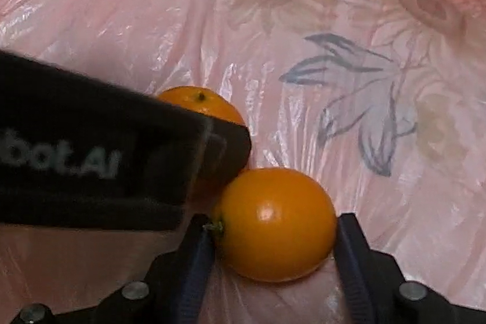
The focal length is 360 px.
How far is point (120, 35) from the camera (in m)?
0.17
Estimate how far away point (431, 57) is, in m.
0.17
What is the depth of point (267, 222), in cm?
10.0
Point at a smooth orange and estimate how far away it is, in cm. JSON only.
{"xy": [275, 223], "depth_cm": 10.0}
